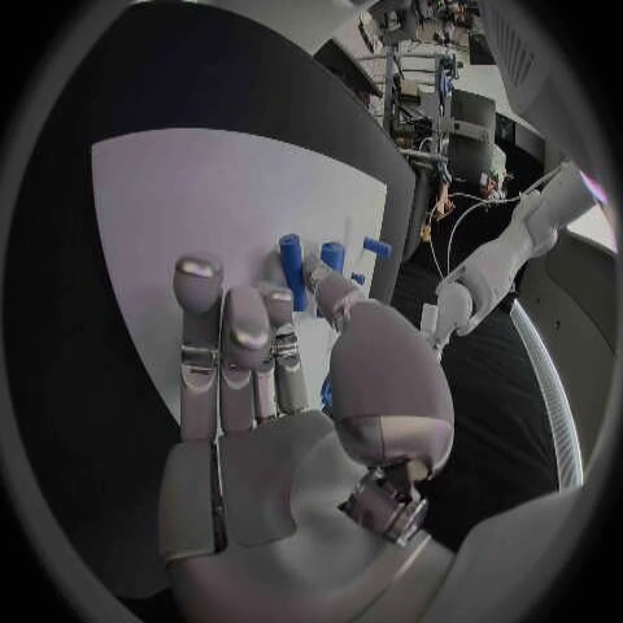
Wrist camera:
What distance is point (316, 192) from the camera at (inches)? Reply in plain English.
Approximately 5.8 inches.

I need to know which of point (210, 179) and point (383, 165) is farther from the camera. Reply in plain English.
Point (383, 165) is the more distant one.

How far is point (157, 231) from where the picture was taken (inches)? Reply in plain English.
2.6 inches from the camera.

